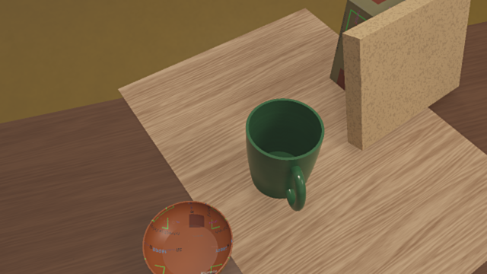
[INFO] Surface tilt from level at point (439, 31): 71 degrees
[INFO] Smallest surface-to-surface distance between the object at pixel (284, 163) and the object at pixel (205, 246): 5.3 cm
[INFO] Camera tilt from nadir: 37 degrees
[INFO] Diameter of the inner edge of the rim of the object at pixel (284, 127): 7.2 cm
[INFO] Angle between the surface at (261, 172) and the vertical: 4 degrees
